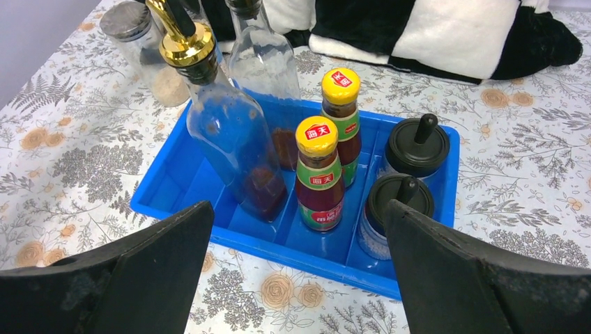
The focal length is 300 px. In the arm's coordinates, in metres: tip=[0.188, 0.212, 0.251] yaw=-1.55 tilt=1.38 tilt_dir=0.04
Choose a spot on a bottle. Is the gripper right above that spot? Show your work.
Bottle: pixel (318, 180)
Spot straight below the gripper: (318, 272)
Gap right in the picture: about 0.007 m
Gap up in the picture: about 0.065 m
Picture right, in the arm's axes = (cos(yaw), sin(yaw)) = (cos(-1.55), sin(-1.55)) = (0.021, -1.000)
Picture up, in the arm's axes = (-sin(yaw), cos(yaw)) = (1.000, 0.021)
Move = gap right * picture right + gap up * picture up = 0.007 * (0.021, -1.000) + 0.065 * (1.000, 0.021) = (0.065, -0.006) m
New position = tip + move = (0.188, 0.212) + (0.065, -0.006) = (0.253, 0.206) m
Length of the move = sqrt(0.065^2 + (-0.006)^2) = 0.065 m
Lined up (within 0.02 m)? 0.065 >= 0.02, so no
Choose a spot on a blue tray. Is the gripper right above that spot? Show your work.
Blue tray: pixel (181, 182)
Spot straight below the gripper: (318, 272)
Gap right in the picture: about -0.188 m
Gap up in the picture: about 0.131 m
Picture right, in the arm's axes = (cos(yaw), sin(yaw)) = (cos(-1.55), sin(-1.55)) = (0.021, -1.000)
Picture up, in the arm's axes = (-sin(yaw), cos(yaw)) = (1.000, 0.021)
Move = gap right * picture right + gap up * picture up = -0.188 * (0.021, -1.000) + 0.131 * (1.000, 0.021) = (0.127, 0.191) m
New position = tip + move = (0.188, 0.212) + (0.127, 0.191) = (0.315, 0.403) m
Length of the move = sqrt(0.127^2 + 0.191^2) = 0.229 m
Lined up (within 0.02 m)? 0.229 >= 0.02, so no
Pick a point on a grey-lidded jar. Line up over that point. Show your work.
Grey-lidded jar: pixel (128, 24)
Spot straight below the gripper: (318, 272)
Gap right in the picture: about -0.237 m
Gap up in the picture: about 0.305 m
Picture right, in the arm's axes = (cos(yaw), sin(yaw)) = (cos(-1.55), sin(-1.55)) = (0.021, -1.000)
Picture up, in the arm's axes = (-sin(yaw), cos(yaw)) = (1.000, 0.021)
Move = gap right * picture right + gap up * picture up = -0.237 * (0.021, -1.000) + 0.305 * (1.000, 0.021) = (0.300, 0.243) m
New position = tip + move = (0.188, 0.212) + (0.300, 0.243) = (0.488, 0.455) m
Length of the move = sqrt(0.300^2 + 0.243^2) = 0.386 m
Lined up to begin with (within 0.02 m)? 0.386 >= 0.02, so no
